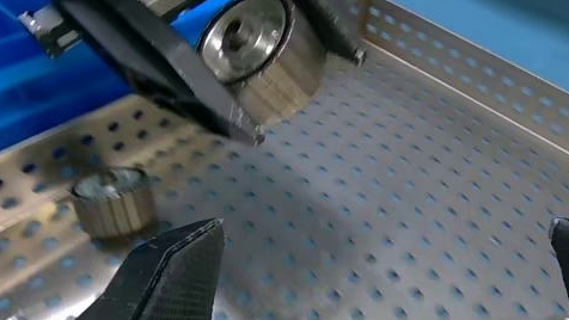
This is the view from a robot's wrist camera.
Teleop here, how wide is the metal roller seen at (259, 45) so I can set the jaws? Report lengths in inches. -> About 1.2 inches.
What depth does the camera see the metal roller seen at (259, 45) at? Report lengths in inches. -> About 5.3 inches.
